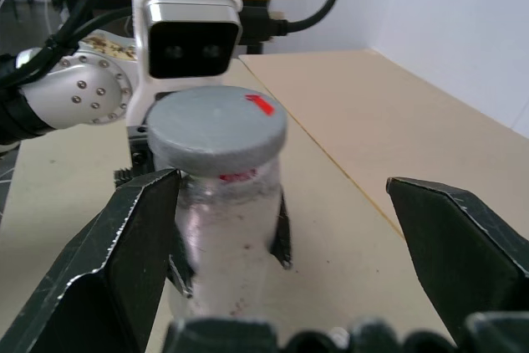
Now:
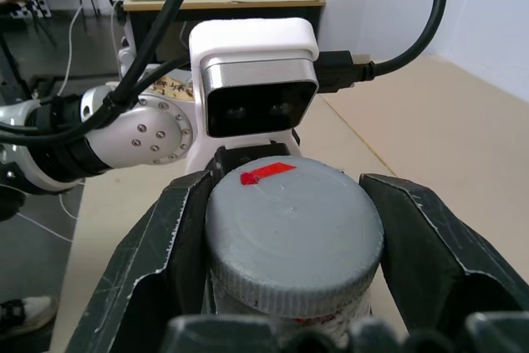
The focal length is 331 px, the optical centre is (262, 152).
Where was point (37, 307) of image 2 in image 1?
out of view
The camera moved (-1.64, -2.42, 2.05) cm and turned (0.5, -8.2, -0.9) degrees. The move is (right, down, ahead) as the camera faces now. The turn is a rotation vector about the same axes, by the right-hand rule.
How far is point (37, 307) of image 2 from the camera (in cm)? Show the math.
Same point in image 1: out of view, so can't triangulate
Estimated depth ≈ 90.0 cm
